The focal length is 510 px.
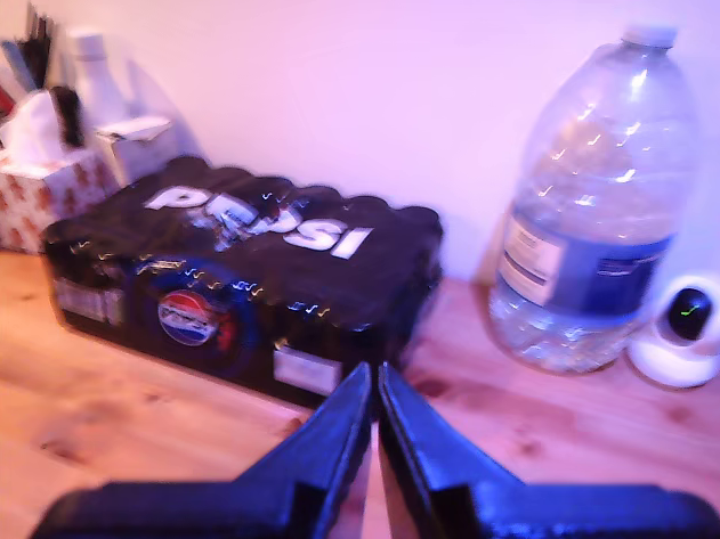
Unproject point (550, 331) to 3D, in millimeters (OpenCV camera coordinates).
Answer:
(195, 63, 528)

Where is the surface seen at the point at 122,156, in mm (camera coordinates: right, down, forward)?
(-311, -148, 684)

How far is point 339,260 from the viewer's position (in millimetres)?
514

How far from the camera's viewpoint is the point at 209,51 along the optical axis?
66.6 centimetres

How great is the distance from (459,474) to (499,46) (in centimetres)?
53.9

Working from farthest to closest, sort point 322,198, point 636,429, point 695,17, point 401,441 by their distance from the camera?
1. point 322,198
2. point 636,429
3. point 695,17
4. point 401,441

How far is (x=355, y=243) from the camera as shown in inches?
21.33

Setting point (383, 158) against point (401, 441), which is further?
point (383, 158)

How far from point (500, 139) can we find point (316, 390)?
34.3 cm

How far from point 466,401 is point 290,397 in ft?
0.580

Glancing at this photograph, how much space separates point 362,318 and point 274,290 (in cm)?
8.8

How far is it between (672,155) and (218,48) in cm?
52.9

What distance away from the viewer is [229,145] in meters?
0.730

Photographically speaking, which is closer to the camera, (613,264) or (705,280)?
(613,264)

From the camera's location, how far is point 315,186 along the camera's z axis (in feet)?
2.131

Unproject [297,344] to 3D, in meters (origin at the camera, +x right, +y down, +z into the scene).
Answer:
(-0.056, 0.067, 0.461)

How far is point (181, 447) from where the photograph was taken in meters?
0.467

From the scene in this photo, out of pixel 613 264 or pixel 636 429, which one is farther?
pixel 636 429

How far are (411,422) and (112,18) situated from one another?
774mm

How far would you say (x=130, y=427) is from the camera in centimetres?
48.2

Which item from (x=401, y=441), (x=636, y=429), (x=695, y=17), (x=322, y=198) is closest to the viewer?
(x=401, y=441)

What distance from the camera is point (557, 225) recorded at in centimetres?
47.5

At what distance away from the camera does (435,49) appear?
55.9 cm
